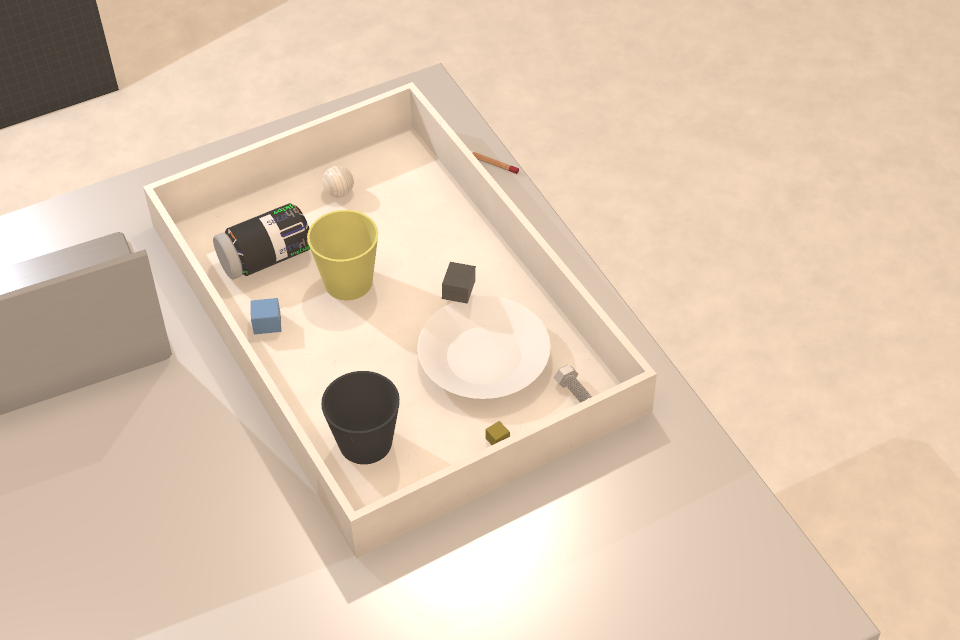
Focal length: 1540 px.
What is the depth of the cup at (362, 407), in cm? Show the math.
Real span ≈ 10.6 cm
Endpoints: (347, 373), (385, 455)
Span in the image = √((385 - 347)² + (455 - 373)²) = 90 px
Distance from the camera = focal length × real span / span in the image = 1540 × 10.6 / 90 = 181.4 cm
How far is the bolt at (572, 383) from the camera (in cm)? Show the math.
Real span ≈ 4.9 cm
Endpoints: (560, 368), (585, 399)
Span in the image = √((585 - 560)² + (399 - 368)²) = 40 px
Distance from the camera = focal length × real span / span in the image = 1540 × 4.9 / 40 = 188.7 cm
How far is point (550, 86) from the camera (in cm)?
325.5
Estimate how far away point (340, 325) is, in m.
1.95
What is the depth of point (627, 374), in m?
1.85
